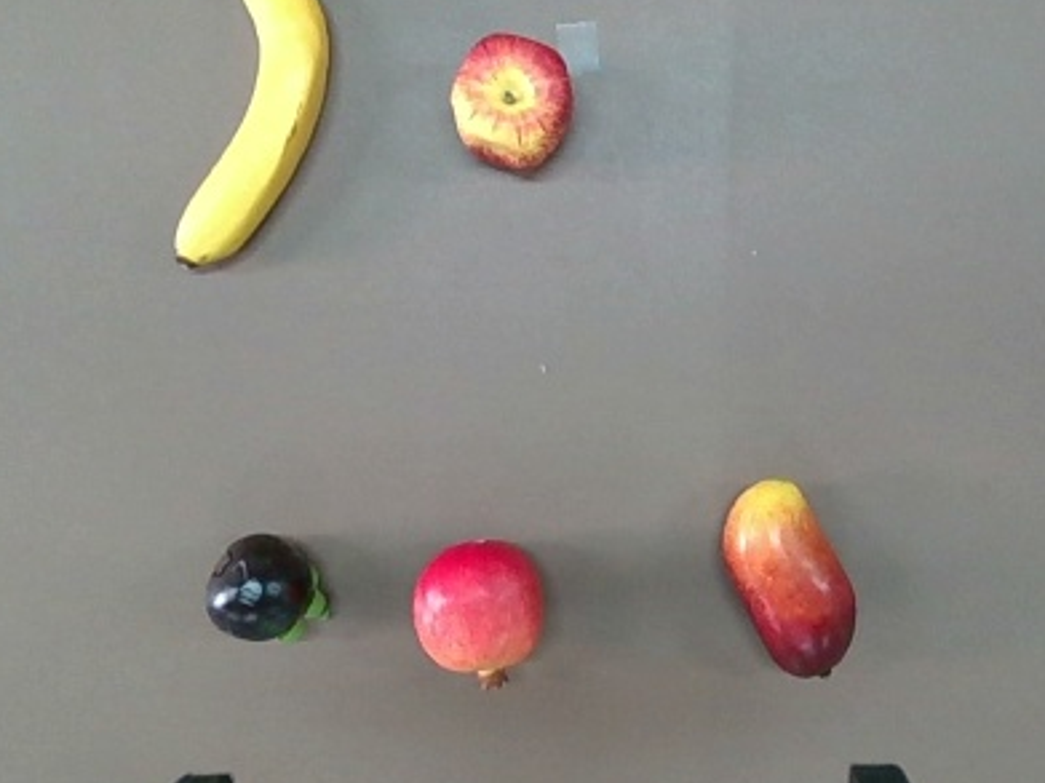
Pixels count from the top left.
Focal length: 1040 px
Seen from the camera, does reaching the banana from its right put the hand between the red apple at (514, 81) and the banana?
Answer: yes
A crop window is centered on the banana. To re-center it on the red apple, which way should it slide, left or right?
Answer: right
